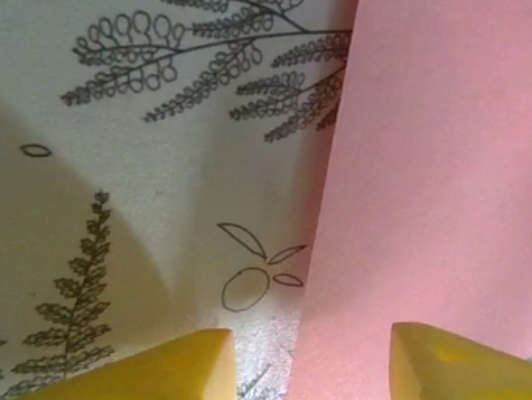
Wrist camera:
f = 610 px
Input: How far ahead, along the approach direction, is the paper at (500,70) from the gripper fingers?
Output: 1.6 in.
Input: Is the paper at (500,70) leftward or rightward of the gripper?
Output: Right.
